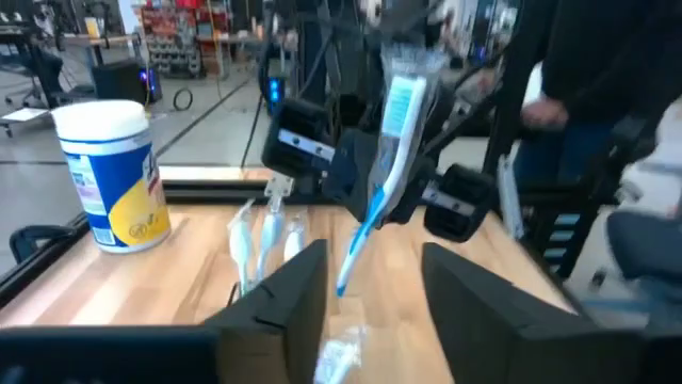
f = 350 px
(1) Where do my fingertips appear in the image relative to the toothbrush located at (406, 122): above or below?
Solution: below
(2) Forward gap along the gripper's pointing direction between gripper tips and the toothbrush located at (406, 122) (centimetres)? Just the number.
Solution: 11.5
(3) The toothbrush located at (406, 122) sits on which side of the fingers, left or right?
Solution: right
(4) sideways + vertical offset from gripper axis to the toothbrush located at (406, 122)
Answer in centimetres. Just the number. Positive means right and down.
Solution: 2.7, -2.6
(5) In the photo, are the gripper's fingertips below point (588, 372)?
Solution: no
